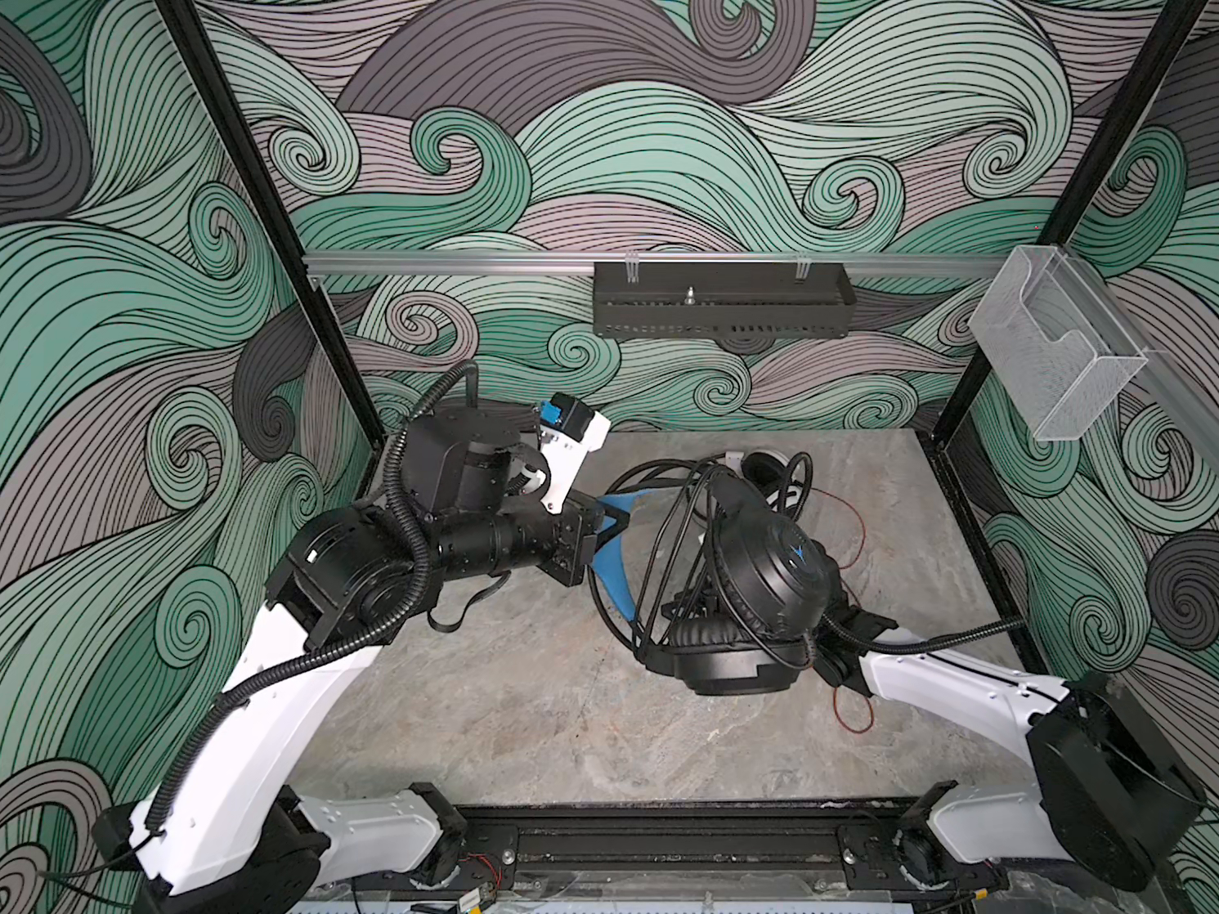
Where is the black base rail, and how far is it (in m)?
(877, 836), 0.763 m
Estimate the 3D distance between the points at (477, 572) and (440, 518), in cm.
7.5
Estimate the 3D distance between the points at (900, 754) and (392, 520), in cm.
77.8
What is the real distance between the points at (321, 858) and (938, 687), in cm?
52.8
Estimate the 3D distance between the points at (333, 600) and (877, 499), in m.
1.03
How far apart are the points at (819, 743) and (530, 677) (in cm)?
43.4
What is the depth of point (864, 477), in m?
1.19
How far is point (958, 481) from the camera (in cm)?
124.3
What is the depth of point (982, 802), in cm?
57.9
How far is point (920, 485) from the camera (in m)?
1.18
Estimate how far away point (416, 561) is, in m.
0.37
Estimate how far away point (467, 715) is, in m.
0.87
